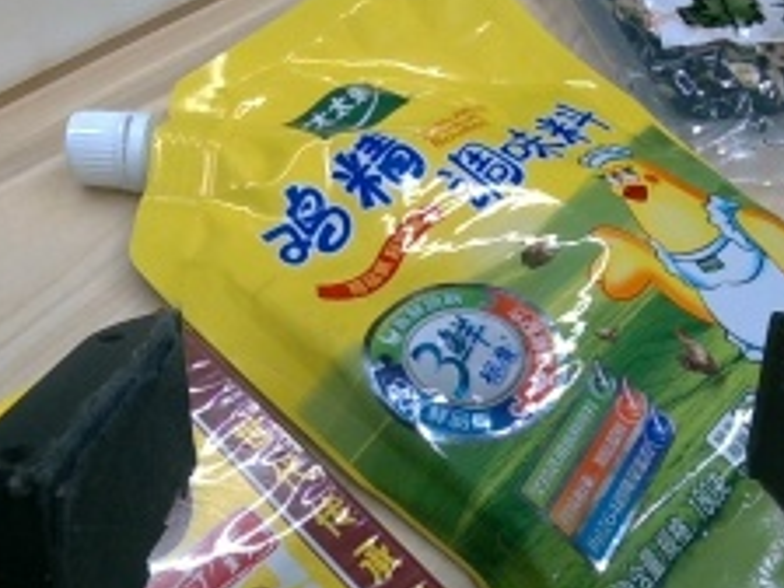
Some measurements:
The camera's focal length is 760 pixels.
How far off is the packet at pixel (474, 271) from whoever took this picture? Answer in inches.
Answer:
7.0 inches
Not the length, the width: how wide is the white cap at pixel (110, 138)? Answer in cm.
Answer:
2.0 centimetres
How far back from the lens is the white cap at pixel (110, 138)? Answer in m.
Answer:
0.192 metres
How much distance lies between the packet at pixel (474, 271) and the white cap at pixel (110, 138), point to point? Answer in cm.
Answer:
9.8 centimetres
